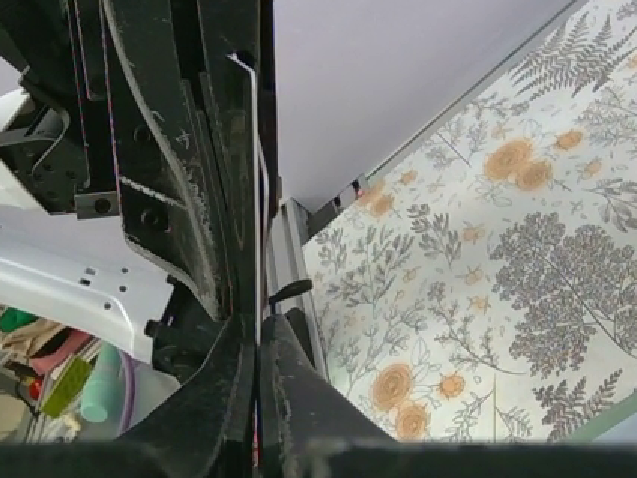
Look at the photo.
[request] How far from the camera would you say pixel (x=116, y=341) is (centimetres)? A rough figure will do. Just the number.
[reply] 51
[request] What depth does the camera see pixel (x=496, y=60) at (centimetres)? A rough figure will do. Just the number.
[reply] 74
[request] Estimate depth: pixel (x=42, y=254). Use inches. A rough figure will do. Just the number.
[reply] 19
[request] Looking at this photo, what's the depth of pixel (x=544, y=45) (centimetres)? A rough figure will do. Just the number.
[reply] 64
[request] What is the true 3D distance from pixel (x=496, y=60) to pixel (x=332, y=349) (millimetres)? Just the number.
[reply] 378
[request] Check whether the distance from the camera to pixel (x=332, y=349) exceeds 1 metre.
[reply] no
